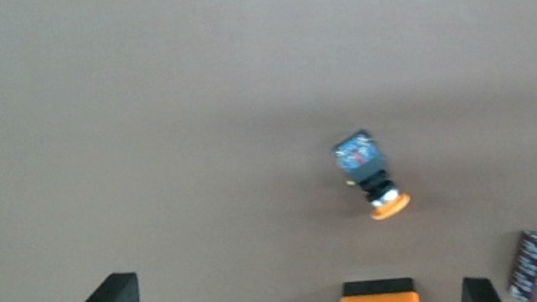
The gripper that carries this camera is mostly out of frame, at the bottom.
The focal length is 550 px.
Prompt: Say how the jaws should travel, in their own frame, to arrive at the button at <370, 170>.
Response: Right by 40mm, down by 54mm, forward by 343mm

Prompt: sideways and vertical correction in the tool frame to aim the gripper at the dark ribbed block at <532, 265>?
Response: Right by 193mm, down by 145mm

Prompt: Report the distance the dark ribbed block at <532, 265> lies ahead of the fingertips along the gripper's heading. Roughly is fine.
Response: 336mm

